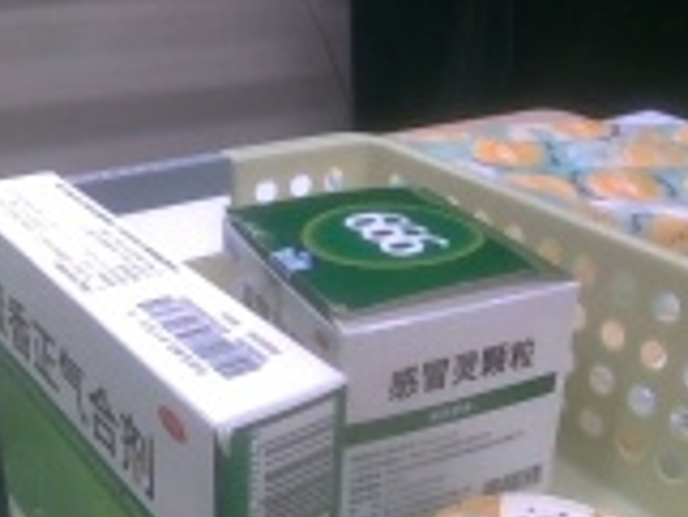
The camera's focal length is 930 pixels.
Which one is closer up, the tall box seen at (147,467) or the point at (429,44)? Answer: the tall box seen at (147,467)
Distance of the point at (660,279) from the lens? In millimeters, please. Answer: 267 millimeters
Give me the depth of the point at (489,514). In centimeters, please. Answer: 24 centimeters
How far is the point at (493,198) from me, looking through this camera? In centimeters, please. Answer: 31 centimeters
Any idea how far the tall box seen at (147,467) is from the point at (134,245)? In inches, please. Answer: 2 inches
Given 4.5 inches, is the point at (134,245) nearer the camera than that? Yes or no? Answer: no
